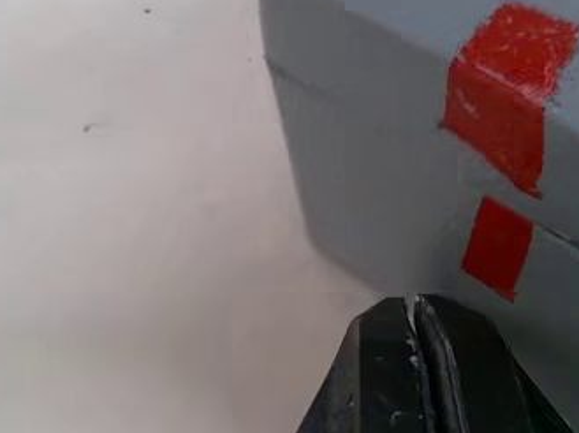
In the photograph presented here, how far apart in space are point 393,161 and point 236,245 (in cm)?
4.5

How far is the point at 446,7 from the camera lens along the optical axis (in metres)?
0.065

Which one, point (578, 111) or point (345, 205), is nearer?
point (578, 111)

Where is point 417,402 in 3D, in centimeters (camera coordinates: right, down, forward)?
(1.3, 1.9, 6.9)

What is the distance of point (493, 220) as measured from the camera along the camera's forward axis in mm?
71

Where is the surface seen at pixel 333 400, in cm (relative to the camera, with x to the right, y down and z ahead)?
(0.5, 1.9, 7.2)

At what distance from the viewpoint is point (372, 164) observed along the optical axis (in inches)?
3.15

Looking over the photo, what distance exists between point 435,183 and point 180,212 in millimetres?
59

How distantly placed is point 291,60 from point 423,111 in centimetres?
1.7

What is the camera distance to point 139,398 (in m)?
0.104

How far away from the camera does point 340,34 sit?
6.9 cm

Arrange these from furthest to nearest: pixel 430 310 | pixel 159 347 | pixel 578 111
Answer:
pixel 159 347 → pixel 430 310 → pixel 578 111

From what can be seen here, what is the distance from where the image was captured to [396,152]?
2.95 inches

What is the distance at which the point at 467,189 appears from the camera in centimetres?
7.0

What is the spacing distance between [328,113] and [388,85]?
1.1 cm

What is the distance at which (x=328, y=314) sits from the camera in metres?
0.107

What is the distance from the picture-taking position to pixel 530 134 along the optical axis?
0.060m

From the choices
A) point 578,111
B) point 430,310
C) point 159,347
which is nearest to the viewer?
point 578,111

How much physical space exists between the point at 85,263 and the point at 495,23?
0.081 m

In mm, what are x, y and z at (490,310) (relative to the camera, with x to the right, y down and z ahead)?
(24, 11, 80)
